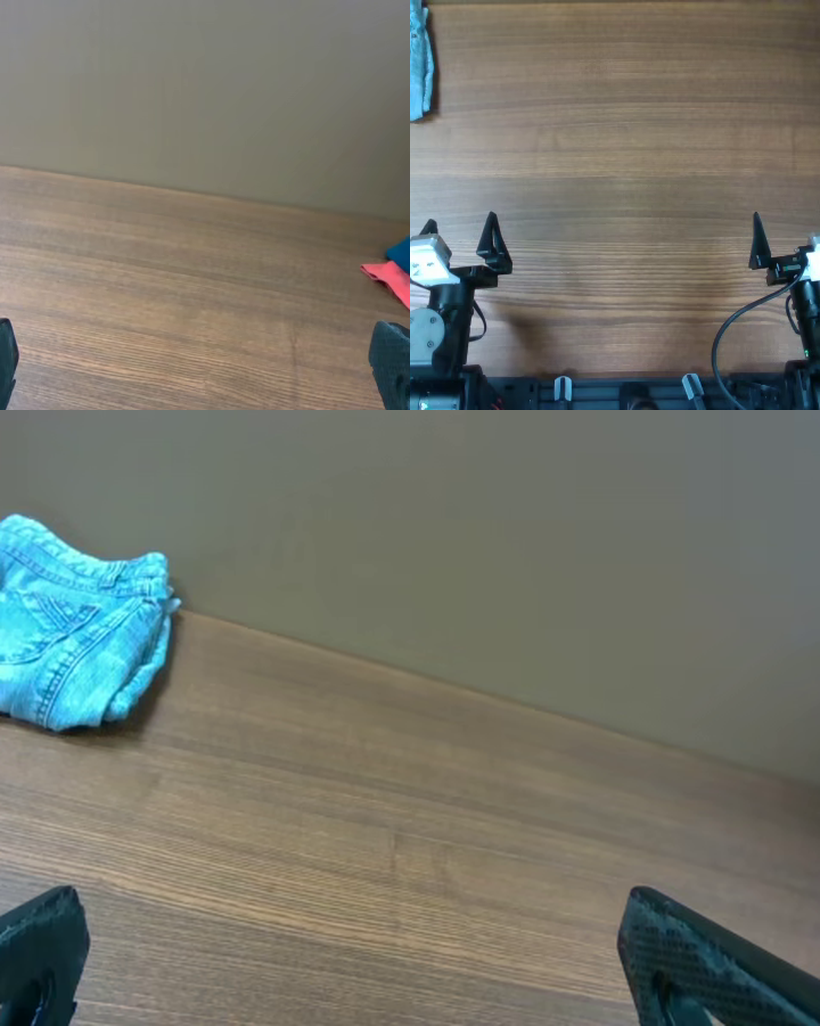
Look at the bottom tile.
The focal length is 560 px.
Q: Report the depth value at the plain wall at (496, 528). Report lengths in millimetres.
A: 550
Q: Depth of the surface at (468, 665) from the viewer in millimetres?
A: 628
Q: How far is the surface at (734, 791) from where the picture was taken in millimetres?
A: 661
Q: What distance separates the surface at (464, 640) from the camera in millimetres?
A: 611
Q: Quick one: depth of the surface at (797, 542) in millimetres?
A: 578
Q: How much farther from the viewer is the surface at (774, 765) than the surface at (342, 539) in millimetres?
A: 186
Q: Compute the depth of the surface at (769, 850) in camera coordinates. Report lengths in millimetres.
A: 565
